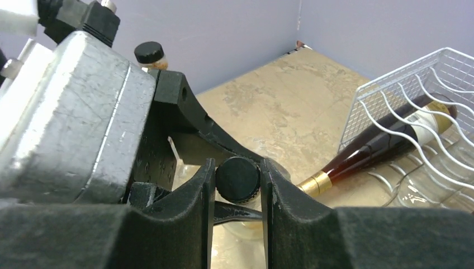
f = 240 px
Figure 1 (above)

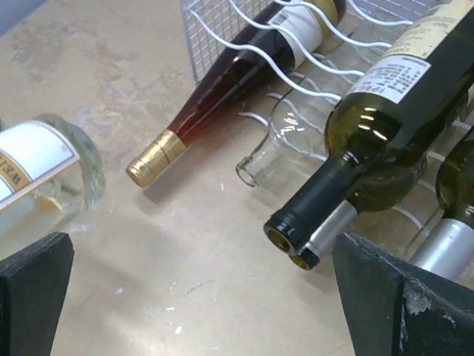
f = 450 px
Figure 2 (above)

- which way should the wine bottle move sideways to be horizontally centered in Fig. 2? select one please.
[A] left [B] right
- A
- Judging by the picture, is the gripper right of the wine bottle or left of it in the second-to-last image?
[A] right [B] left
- B
